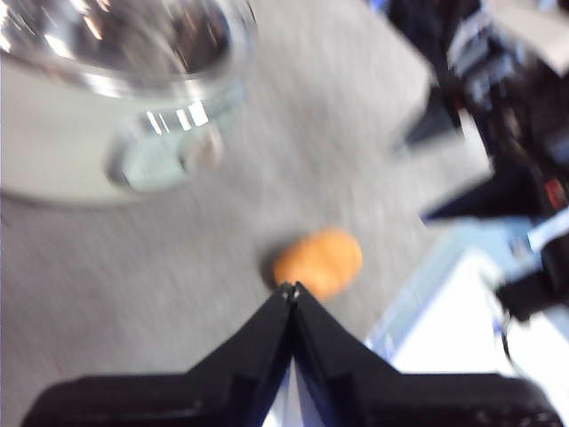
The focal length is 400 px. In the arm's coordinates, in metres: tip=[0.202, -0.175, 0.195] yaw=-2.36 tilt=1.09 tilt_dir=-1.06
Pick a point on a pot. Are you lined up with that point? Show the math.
Pot: at (80, 151)
Where the gripper would land, going straight down: (156, 415)
Gap right in the picture ≈ -0.091 m
Gap up in the picture ≈ 0.124 m
Picture right, in the arm's axes = (cos(yaw), sin(yaw)) = (cos(-2.36), sin(-2.36)) = (-0.710, -0.704)
Picture up, in the arm's axes = (-sin(yaw), cos(yaw)) = (0.704, -0.710)
Move = gap right * picture right + gap up * picture up = -0.091 * (-0.710, -0.704) + 0.124 * (0.704, -0.710) = (0.152, -0.024) m
Goal = tip + move = (0.202, -0.175) + (0.152, -0.024) = (0.354, -0.199) m
Distance to move = sqrt(0.152^2 + (-0.024)^2) = 0.154 m
Lined up (within 0.02 m)? 0.154 >= 0.02, so no
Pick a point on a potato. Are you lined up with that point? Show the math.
Potato: at (317, 262)
Where the gripper would land, going straight down: (156, 415)
Gap right in the picture ≈ 0.111 m
Gap up in the picture ≈ 0.130 m
Picture right, in the arm's axes = (cos(yaw), sin(yaw)) = (cos(-2.36), sin(-2.36)) = (-0.710, -0.704)
Picture up, in the arm's axes = (-sin(yaw), cos(yaw)) = (0.704, -0.710)
Move = gap right * picture right + gap up * picture up = 0.111 * (-0.710, -0.704) + 0.130 * (0.704, -0.710) = (0.013, -0.170) m
Goal = tip + move = (0.202, -0.175) + (0.013, -0.170) = (0.215, -0.345) m
Distance to move = sqrt(0.013^2 + (-0.170)^2) = 0.170 m
Lined up (within 0.02 m)? 0.170 >= 0.02, so no
